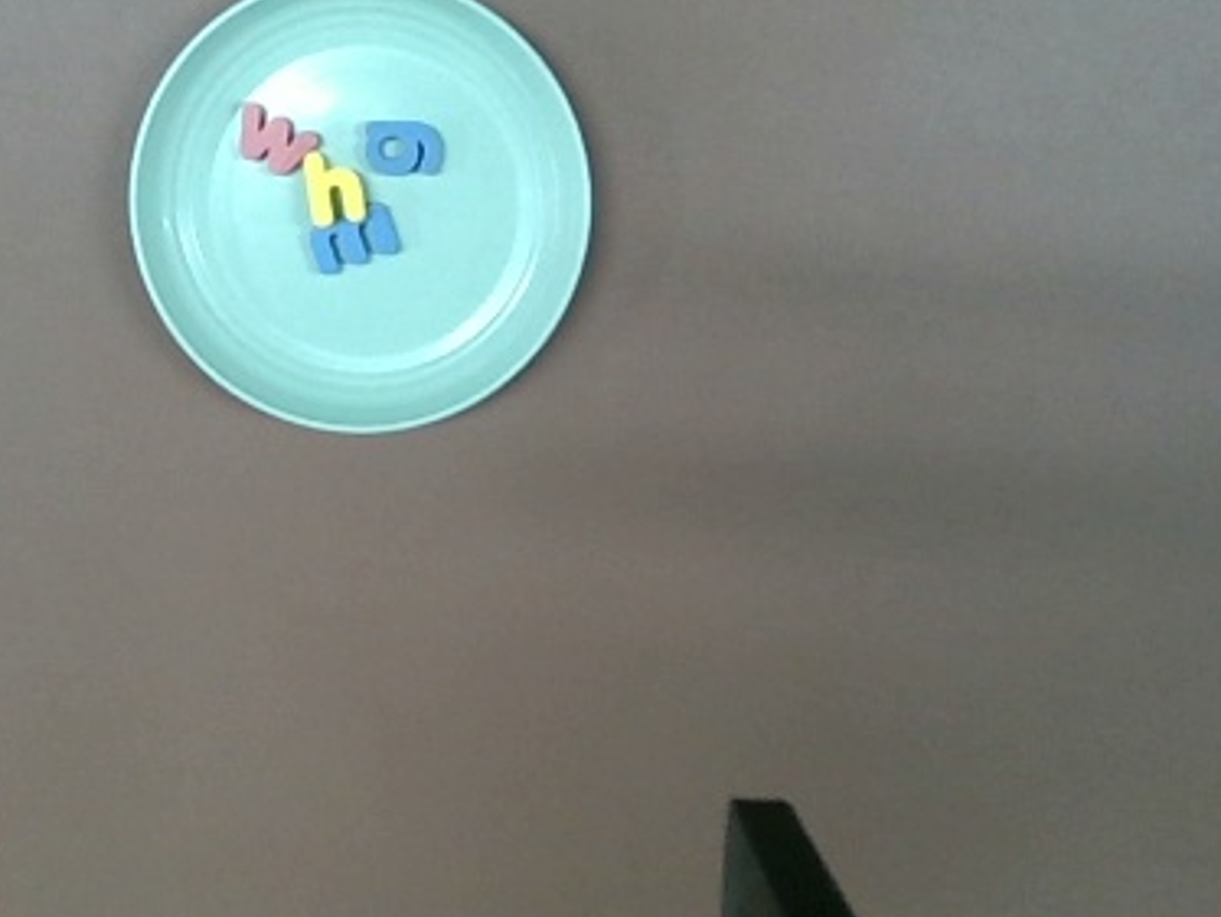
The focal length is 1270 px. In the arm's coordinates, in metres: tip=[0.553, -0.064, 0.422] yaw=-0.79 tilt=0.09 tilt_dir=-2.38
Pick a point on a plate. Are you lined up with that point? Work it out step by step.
Plate: pixel (364, 174)
Going straight down, the gripper lands at: (413, 353)
Offset right in the picture ≈ -0.021 m
Offset up in the picture ≈ 0.081 m
Picture right, in the arm's axes = (cos(yaw), sin(yaw)) = (cos(-0.79), sin(-0.79)) = (0.704, -0.710)
Picture up, in the arm's axes = (-sin(yaw), cos(yaw)) = (0.710, 0.704)
Move = offset right * picture right + offset up * picture up = -0.021 * (0.704, -0.710) + 0.081 * (0.710, 0.704) = (0.043, 0.072) m
New position = tip + move = (0.553, -0.064) + (0.043, 0.072) = (0.596, 0.008) m
Distance to move = sqrt(0.043^2 + 0.072^2) = 0.084 m
Lined up (within 0.02 m)? 0.084 >= 0.02, so no
